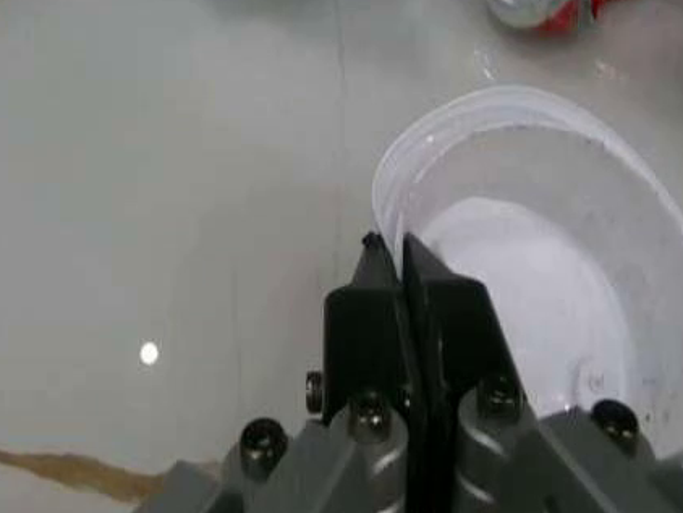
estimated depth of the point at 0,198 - 18 cm
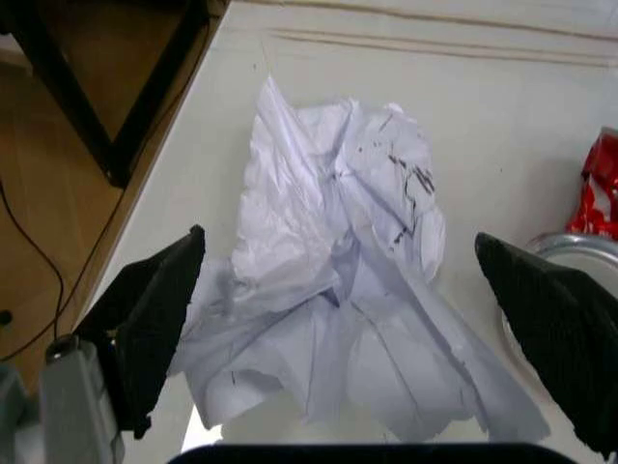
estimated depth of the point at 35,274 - 98 cm
